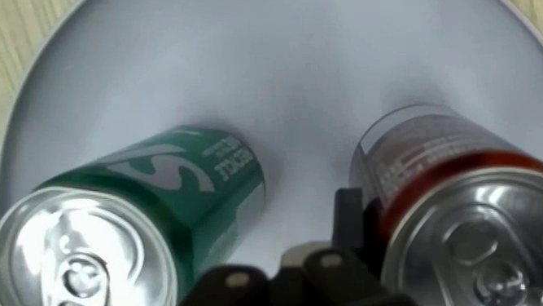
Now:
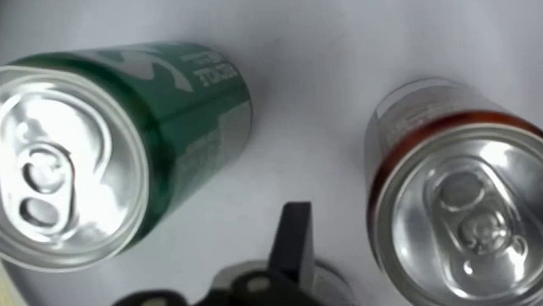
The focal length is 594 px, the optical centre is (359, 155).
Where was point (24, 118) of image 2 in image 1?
[65, 231]
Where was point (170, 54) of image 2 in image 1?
[193, 150]
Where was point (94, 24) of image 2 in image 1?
[119, 105]
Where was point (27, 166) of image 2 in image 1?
[67, 273]
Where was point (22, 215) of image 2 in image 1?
out of view
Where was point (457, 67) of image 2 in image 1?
hidden
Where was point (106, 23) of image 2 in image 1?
[131, 104]
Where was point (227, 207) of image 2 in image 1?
hidden
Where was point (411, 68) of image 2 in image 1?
hidden
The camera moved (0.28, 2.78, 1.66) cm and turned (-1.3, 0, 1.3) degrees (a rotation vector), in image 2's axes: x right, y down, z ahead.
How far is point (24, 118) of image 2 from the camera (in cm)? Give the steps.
Match in image 1: (65, 231)
Lens distortion: small
Corrected for the turn = (65, 231) rotated by (1.3, 0, -1.3) degrees = (67, 224)
Shift in y = 224 − 118 = 106 px
Pixels from centre = 224 − 155 = 69 px
Depth = (focal length × move down − pixels from centre × move ahead) / shift = (594 × 2.78 − 69 × 1.66) / 106 = (1651.32 − 114.54) / 106 = 1536.78 / 106 = 14.5 cm
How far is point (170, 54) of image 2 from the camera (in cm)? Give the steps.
Match in image 1: (193, 150)
Lens distortion: small
Corrected for the turn = (193, 150) rotated by (1.3, 0, -1.3) degrees = (193, 140)
Shift in y = 140 − 54 = 86 px
Pixels from centre = 140 − 155 = -15 px
Depth = (focal length × move down − pixels from centre × move ahead) / shift = (594 × 2.78 − (-15) × 1.66) / 86 = (1651.32 − (-24.9)) / 86 = 1676.22 / 86 = 19.5 cm
